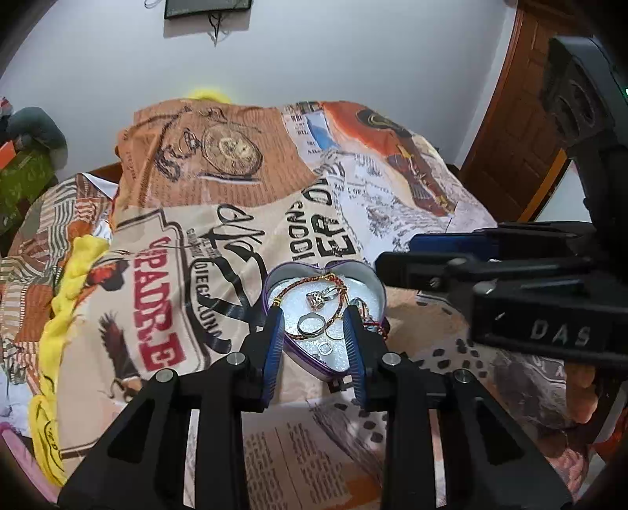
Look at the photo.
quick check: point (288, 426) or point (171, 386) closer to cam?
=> point (171, 386)
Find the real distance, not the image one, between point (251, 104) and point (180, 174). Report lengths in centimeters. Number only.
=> 97.9
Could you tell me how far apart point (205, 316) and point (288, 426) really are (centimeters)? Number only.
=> 11.1
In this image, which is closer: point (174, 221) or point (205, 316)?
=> point (205, 316)
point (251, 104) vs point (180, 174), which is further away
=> point (251, 104)
